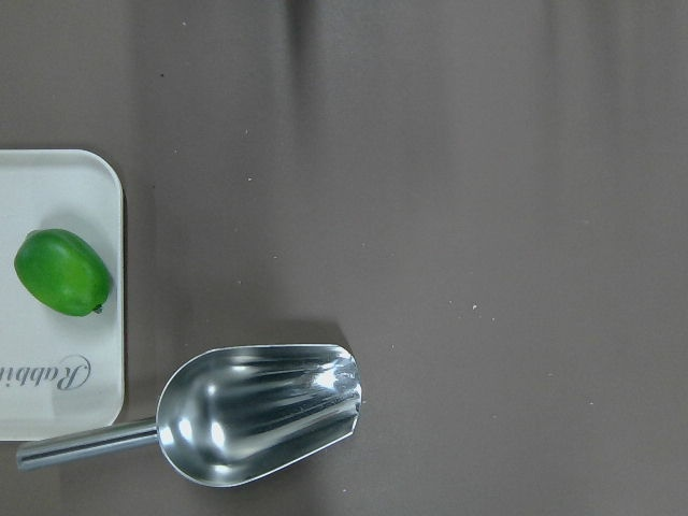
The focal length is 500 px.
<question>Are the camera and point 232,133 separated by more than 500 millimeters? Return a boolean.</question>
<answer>False</answer>
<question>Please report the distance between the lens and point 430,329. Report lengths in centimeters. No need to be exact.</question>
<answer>39 centimeters</answer>
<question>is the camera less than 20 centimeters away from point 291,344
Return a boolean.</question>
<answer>False</answer>
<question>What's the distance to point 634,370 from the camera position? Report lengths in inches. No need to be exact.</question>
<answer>15 inches</answer>
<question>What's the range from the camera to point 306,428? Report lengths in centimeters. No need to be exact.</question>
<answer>37 centimeters</answer>
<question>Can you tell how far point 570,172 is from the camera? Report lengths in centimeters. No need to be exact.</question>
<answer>39 centimeters</answer>
